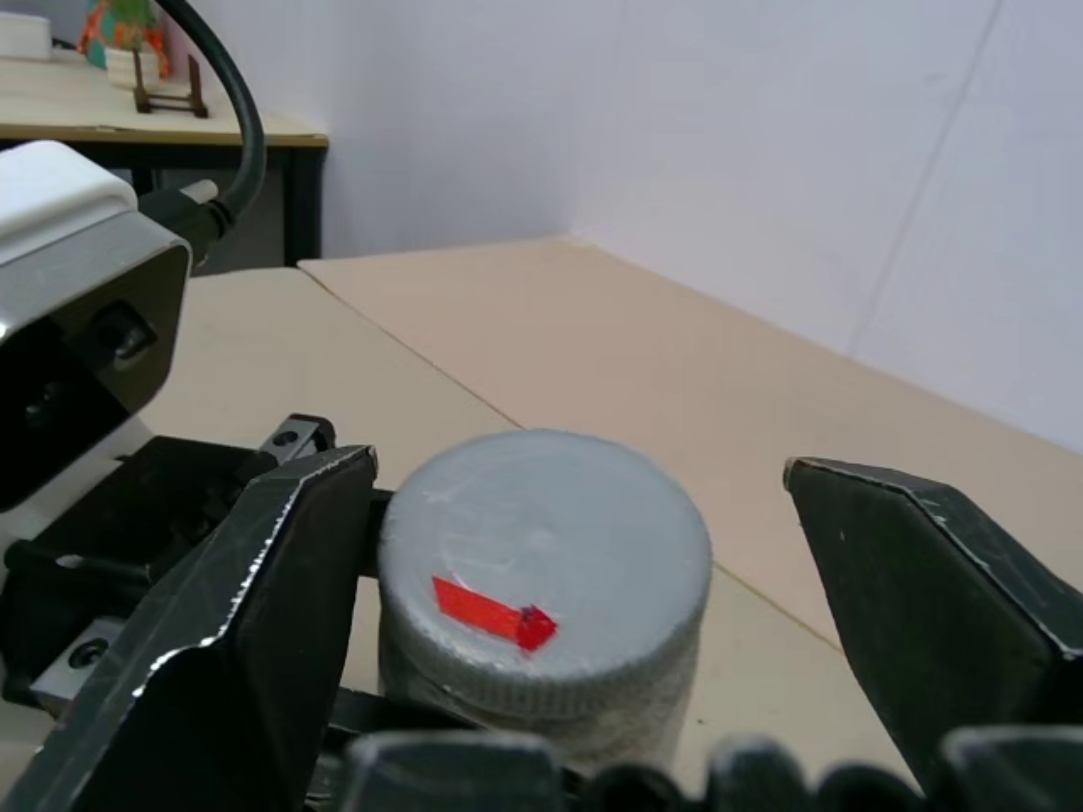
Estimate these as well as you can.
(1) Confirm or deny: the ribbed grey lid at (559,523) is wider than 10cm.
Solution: nope
